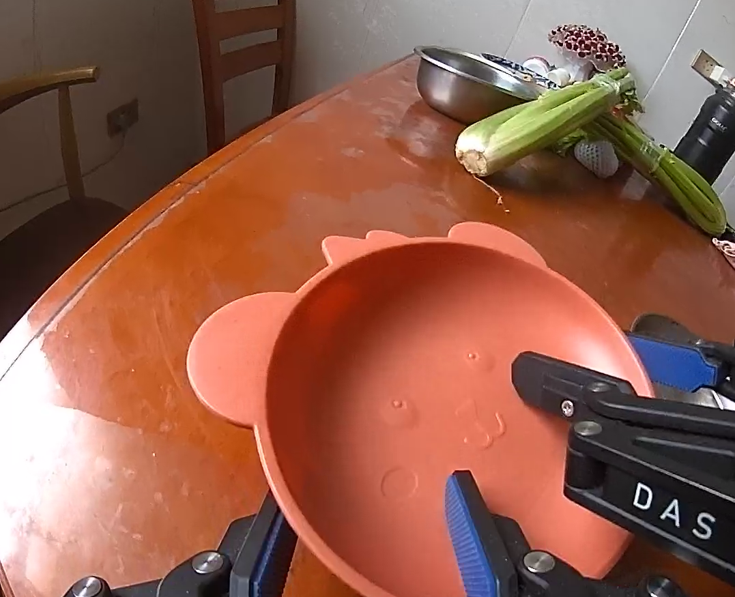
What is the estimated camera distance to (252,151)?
0.296m

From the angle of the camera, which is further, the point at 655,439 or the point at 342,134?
the point at 342,134

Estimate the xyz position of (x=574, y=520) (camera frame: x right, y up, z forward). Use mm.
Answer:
(71, -73, 115)

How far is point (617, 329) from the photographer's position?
0.156 metres

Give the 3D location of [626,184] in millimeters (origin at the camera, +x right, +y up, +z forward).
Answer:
(384, 190, 532)

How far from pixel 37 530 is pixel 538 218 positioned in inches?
15.03

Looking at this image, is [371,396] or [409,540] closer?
[409,540]

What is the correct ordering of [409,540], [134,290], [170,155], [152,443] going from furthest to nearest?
[170,155]
[134,290]
[152,443]
[409,540]

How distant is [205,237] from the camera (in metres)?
0.217

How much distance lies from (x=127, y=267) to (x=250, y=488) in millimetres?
131

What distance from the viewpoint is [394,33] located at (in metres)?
0.994

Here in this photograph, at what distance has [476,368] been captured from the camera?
15.4 cm

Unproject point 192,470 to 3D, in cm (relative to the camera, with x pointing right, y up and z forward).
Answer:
(-6.3, -5.8, 13.0)

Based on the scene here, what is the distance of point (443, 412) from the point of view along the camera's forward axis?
0.141 metres

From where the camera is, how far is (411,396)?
0.468 ft

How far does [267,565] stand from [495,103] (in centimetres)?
46.8

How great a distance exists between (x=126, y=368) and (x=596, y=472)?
169 millimetres

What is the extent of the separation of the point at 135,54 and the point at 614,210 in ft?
3.596

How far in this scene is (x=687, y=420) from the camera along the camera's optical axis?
7.8 cm

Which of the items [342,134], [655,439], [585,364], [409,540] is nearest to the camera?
[655,439]

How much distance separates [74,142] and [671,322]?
924 millimetres

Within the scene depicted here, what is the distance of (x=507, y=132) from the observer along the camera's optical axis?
333mm

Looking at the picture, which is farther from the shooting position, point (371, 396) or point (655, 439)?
point (371, 396)
